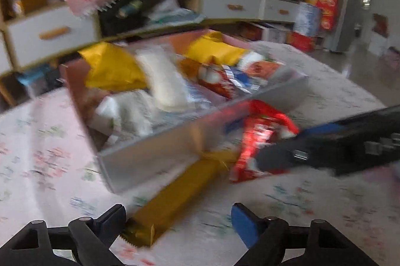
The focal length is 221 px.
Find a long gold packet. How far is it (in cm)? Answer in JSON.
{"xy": [179, 199], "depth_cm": 14.5}
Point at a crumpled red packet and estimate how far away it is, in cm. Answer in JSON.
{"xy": [255, 140], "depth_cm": 16.9}
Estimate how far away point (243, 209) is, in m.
0.122
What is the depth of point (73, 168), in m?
0.183
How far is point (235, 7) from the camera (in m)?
1.011
